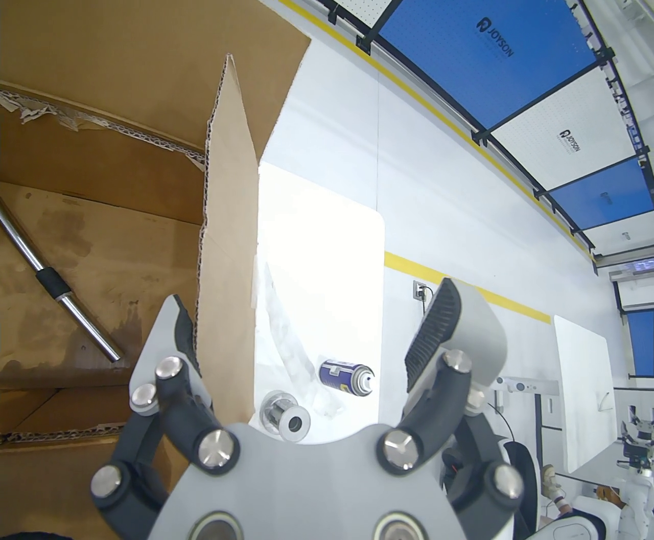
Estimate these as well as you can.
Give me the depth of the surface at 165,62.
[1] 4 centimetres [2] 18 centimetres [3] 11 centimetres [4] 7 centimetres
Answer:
[2]
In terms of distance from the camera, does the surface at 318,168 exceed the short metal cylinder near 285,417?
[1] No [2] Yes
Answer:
[2]
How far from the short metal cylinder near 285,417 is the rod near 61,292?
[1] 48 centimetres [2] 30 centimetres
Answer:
[2]
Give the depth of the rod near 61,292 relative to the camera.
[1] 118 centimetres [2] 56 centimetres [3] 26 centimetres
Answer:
[3]
